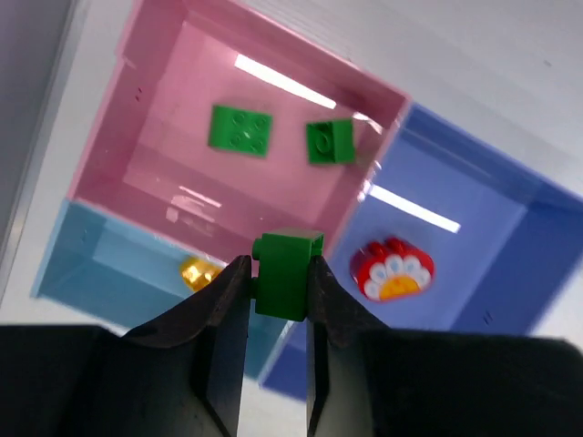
quick one: does the rounded red lego @ column 392, row 269 move right or left to get to the green lego @ column 240, row 131?
1. left
2. right
1.
Measured from the rounded red lego @ column 392, row 269, is the green lego @ column 240, row 131 up or down in the camera frame?
1. up
2. down
1.
Would a 10 mm gap between the fingers be too small for the green lego @ column 240, row 131?
1. No
2. Yes
2.
